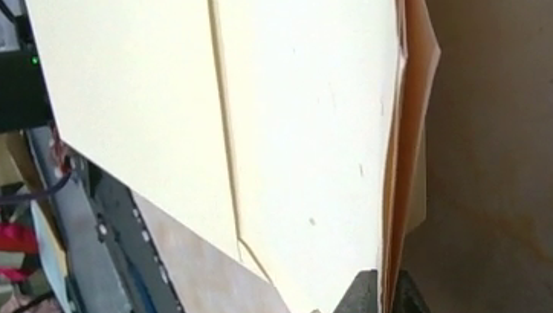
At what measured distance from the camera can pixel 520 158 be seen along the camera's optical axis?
0.11 m

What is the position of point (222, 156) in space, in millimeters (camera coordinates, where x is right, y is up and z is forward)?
(-16, 0, 219)

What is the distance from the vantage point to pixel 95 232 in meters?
0.59

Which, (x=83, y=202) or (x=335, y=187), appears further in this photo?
(x=83, y=202)

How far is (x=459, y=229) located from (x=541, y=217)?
2.5 centimetres

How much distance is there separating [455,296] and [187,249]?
0.23 metres

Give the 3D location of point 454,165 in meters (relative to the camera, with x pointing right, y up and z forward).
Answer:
(0.036, -0.002, 0.130)

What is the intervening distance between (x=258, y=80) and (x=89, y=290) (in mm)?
617

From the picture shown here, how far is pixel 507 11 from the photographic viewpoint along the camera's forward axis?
0.352ft

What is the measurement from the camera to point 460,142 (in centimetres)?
12.7

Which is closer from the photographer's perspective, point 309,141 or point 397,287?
point 397,287

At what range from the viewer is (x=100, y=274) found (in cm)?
63.5

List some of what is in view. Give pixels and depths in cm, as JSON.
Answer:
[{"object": "envelope", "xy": [287, 51], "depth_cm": 16.7}]

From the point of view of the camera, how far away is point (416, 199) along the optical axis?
0.454 feet

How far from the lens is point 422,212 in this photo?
142mm

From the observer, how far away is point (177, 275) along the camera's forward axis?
38.8 cm

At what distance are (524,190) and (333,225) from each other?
0.07 meters
